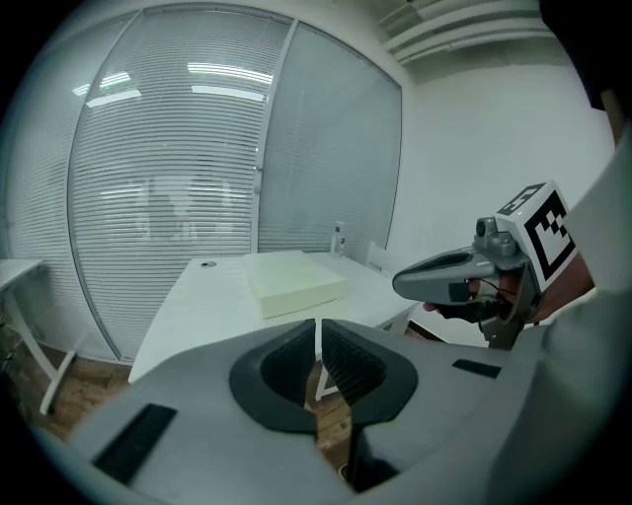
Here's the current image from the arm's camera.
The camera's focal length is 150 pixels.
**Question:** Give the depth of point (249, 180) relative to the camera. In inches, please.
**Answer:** roughly 24.9 in

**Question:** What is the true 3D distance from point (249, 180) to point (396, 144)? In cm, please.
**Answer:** roughly 127.5 cm

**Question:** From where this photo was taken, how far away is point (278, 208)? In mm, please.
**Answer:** roughly 744 mm

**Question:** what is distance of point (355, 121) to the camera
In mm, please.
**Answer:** roughly 807 mm

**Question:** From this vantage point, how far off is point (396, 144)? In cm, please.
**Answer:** roughly 106.6 cm

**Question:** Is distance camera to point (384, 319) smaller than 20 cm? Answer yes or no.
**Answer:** no

